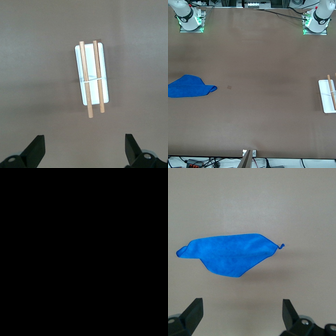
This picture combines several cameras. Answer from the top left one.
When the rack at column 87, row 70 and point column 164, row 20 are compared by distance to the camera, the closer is the rack at column 87, row 70.
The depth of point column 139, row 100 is 0.549 meters.
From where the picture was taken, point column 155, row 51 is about 0.511 meters away.
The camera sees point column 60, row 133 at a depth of 0.594 meters.
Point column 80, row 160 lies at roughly 0.613 meters from the camera.
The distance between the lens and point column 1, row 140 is 0.613 meters.
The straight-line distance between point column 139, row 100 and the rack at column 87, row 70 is 0.284 meters.
